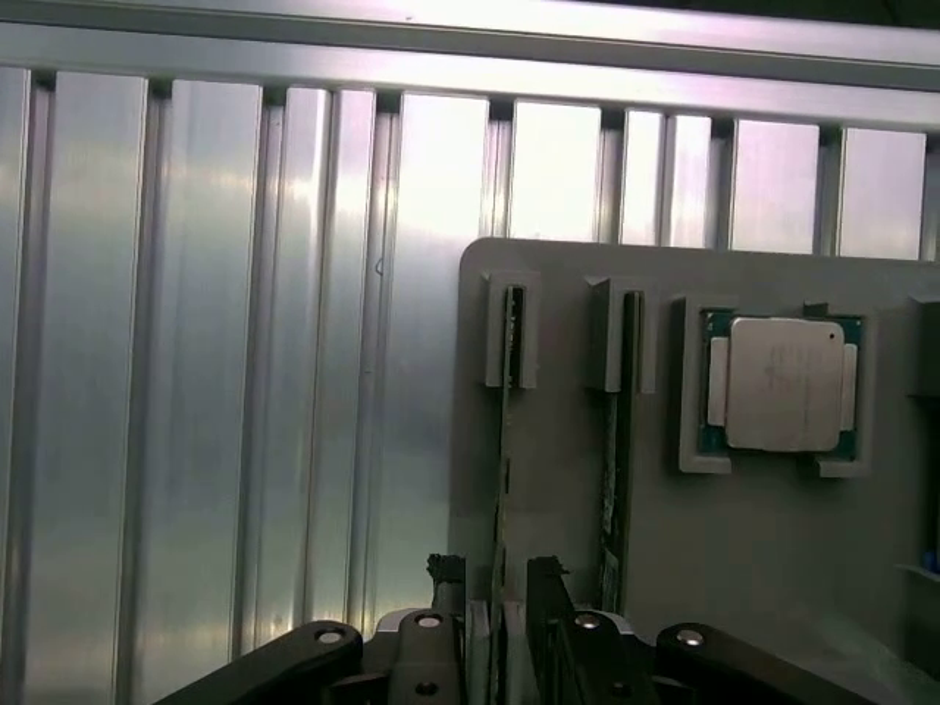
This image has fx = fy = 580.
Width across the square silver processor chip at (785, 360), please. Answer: 3.8 cm
